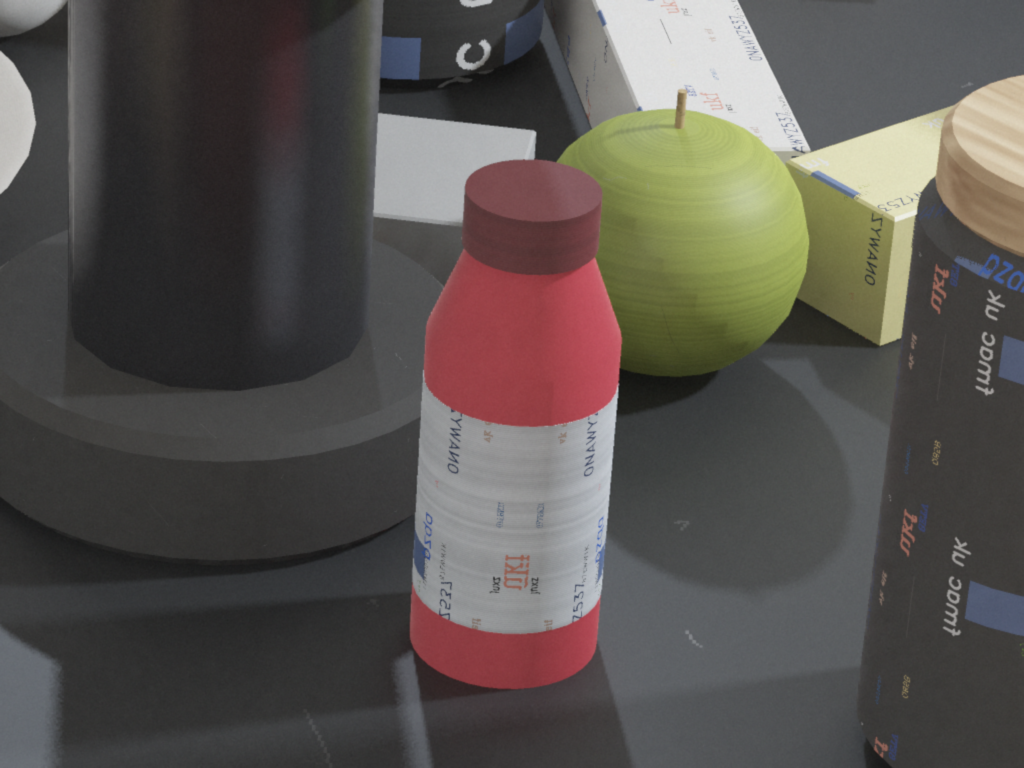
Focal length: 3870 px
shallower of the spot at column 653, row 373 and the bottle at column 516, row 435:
the bottle at column 516, row 435
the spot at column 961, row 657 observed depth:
822 millimetres
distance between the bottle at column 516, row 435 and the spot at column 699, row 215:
142 millimetres
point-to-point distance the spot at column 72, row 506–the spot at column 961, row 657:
220 millimetres
